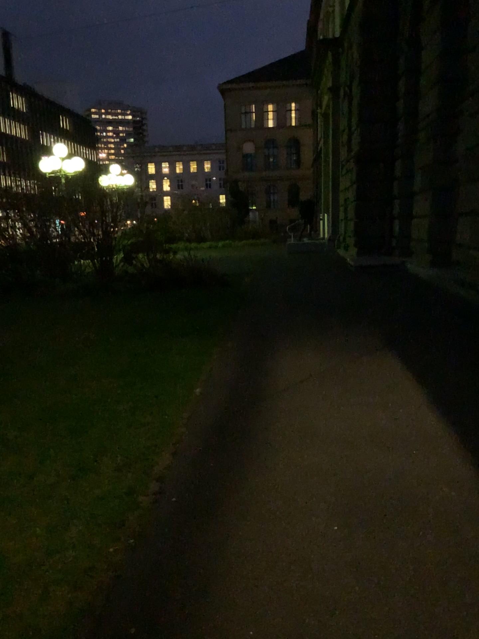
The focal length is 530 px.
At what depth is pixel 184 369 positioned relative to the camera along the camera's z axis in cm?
499

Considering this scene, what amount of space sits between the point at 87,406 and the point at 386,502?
2.43 m

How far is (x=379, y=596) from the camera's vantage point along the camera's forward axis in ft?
6.70

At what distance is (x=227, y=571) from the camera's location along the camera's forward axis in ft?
7.28

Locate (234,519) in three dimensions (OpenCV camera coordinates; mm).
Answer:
(-19, 1013, 2594)

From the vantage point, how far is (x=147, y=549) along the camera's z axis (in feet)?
7.86

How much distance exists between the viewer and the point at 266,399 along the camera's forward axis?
13.7 feet

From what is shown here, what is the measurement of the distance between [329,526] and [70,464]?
5.29 feet

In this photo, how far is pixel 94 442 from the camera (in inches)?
138

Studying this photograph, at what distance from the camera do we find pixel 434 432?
137 inches

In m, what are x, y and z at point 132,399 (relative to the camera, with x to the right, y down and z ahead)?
(-0.86, 0.70, 4.26)

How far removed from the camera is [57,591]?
2117 millimetres

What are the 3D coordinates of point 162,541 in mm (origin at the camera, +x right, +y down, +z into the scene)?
(-353, 1059, 2447)

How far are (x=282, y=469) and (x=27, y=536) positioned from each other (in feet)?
4.52

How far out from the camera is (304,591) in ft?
6.85

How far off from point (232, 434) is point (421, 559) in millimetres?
1593

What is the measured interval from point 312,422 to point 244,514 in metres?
1.22
